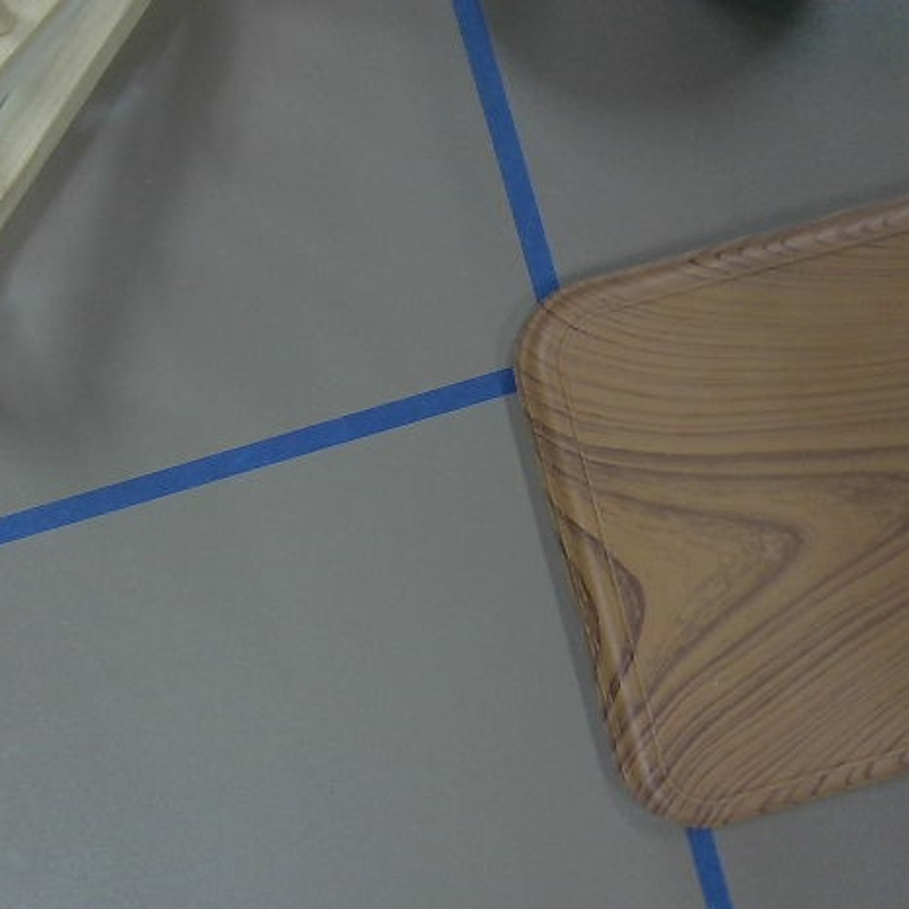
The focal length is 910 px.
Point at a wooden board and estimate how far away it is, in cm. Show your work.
Position in the image: (757, 549)
Edges: (722, 246), (864, 782)
Span in the image = √((864 - 722)² + (782 - 246)²) = 554 px
Physical span ≈ 21.3 cm
Depth = focal length · physical span / span in the image = 910 · 21.3 / 554 = 35.0 cm
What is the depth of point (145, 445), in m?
0.352
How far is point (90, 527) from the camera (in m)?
0.353
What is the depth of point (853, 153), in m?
0.350
